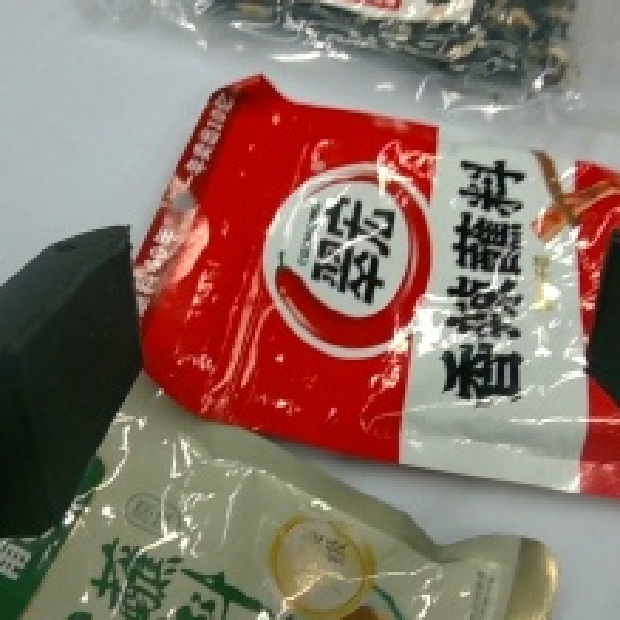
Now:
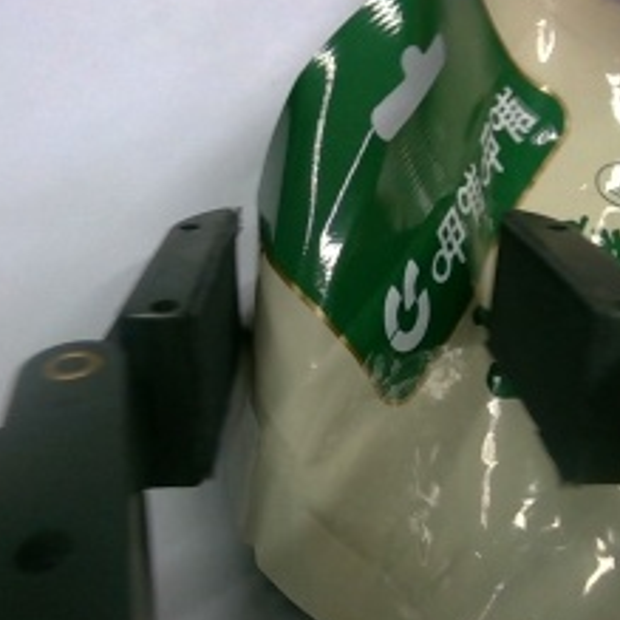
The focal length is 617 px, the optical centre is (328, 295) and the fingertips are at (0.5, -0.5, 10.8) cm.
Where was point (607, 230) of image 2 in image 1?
[130, 548]
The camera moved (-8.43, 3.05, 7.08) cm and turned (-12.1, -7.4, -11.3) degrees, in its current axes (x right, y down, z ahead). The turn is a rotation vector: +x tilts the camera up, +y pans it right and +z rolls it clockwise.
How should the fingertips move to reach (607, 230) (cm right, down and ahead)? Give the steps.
Same point in image 1: (130, 548)
Lens distortion: small
Corrected for the turn = (130, 548) rotated by (12.1, 7.4, 11.3) degrees = (194, 369)
Shift in x = 194 - 607 = -413 px
Pixels from centre = 194 - 328 = -134 px
Depth = (focal length * move right - pixels from centre * move ahead) / shift = (617 * (-8.43) - (-134) * 7.08) / (-413) = (-5201.31 - (-948.72)) / (-413) = -4252.59 / (-413) = 10.3 cm
Right of the camera = (x - centre x) * depth / focal length = (607 - 328) * 10.3 / 617 = 4.7 cm
Down from the camera = (y - centre y) * depth / focal length = (230 - 295) * 10.3 / 617 = -1.1 cm
From the fingertips = (right, down, depth) - fingertips = (4.7, -1.1, 10.3) - (0.5, -0.5, 10.8) = (4.2, -0.6, -0.5) cm
Would closing now pinch that exact spot? maybe
